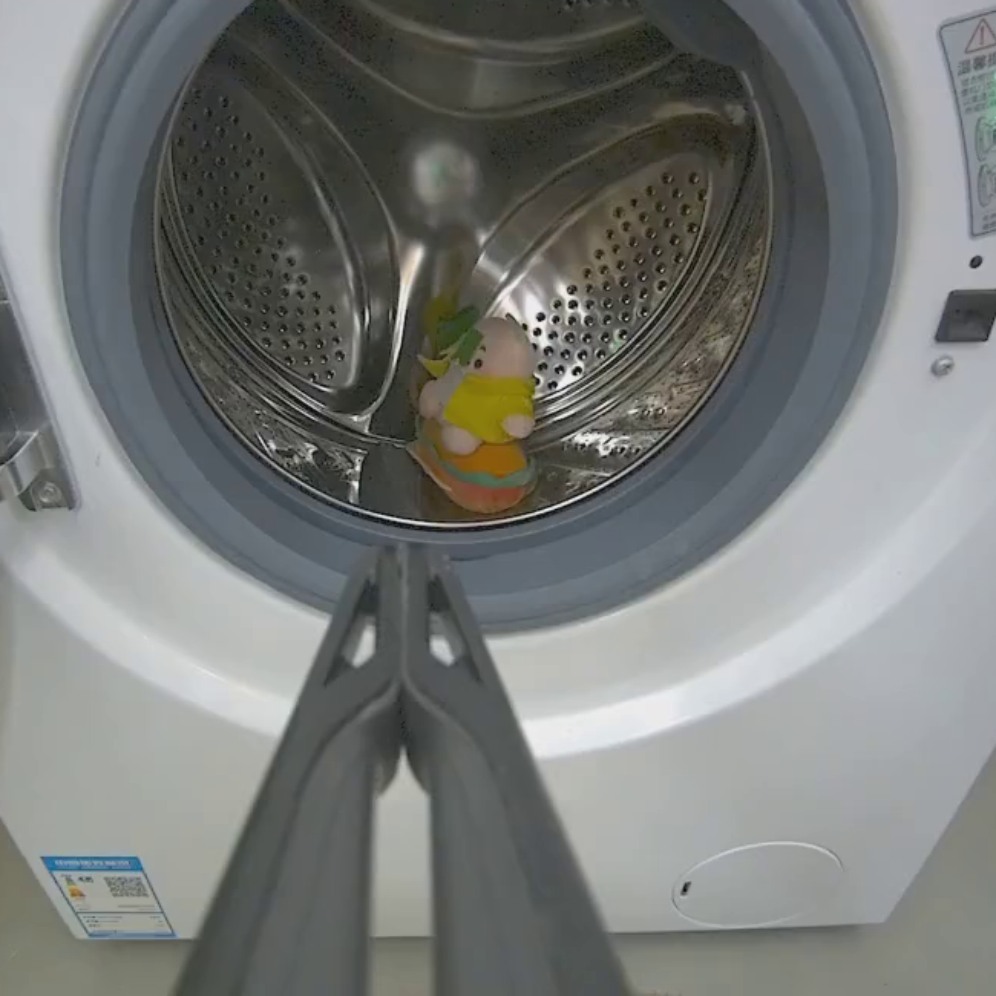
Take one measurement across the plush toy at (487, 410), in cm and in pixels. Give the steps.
Actual size ≈ 10.1 cm
Edge pixels: (419, 409), (533, 411)
Size in the image = √((533 − 419)² + (411 − 409)²) = 114 px
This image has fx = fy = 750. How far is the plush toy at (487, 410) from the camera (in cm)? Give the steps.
Distance from the camera = focal length × actual size ÷ size in the image = 750 × 10.1 ÷ 114 = 66.4 cm
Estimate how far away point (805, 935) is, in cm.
56.3
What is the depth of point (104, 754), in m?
0.440
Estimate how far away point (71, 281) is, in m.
0.306
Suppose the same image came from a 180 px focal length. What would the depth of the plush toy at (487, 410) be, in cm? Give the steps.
Distance from the camera = focal length × actual size ÷ size in the image = 180 × 10.1 ÷ 114 = 15.9 cm
